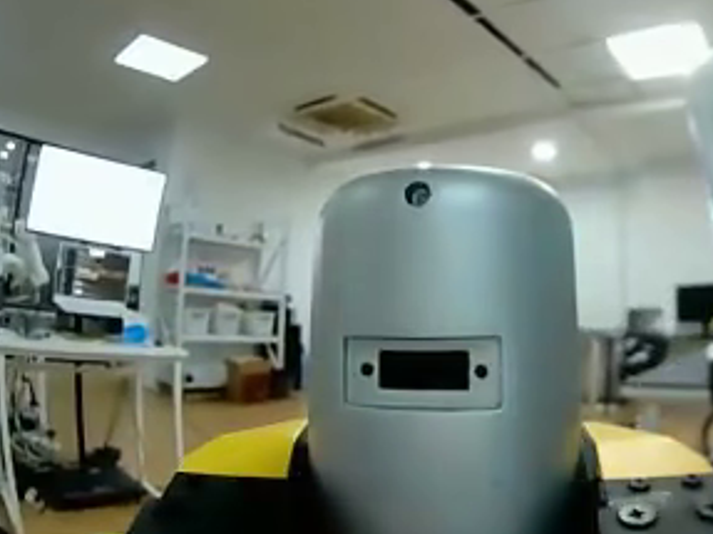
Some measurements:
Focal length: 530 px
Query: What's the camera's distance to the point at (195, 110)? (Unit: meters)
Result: 4.568 m
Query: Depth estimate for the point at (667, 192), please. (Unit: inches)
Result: 165.2 in
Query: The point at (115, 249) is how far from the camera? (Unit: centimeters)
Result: 212.5 cm
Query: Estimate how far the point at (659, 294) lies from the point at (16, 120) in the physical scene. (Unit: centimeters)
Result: 673.0 cm
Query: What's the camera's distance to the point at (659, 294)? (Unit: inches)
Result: 163.8 in
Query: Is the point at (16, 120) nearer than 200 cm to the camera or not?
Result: No
